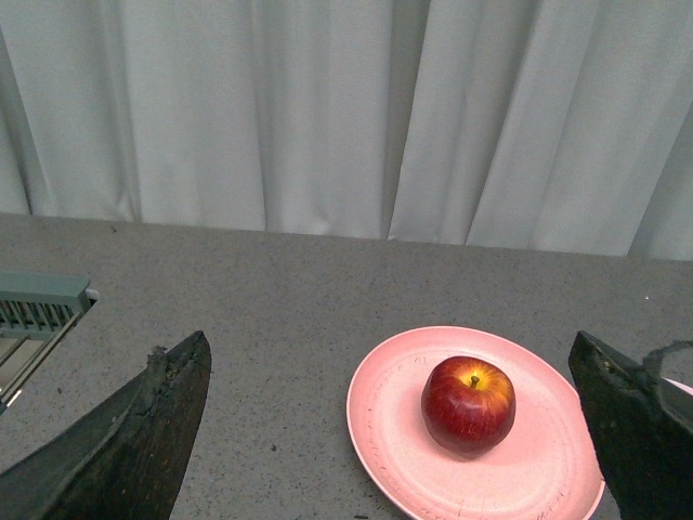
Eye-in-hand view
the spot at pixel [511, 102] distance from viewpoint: 57.3 cm
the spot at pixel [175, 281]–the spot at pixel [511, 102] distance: 51.6 cm
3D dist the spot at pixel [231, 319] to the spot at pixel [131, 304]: 13.5 cm
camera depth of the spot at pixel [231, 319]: 53.6 cm
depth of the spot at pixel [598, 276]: 66.2 cm
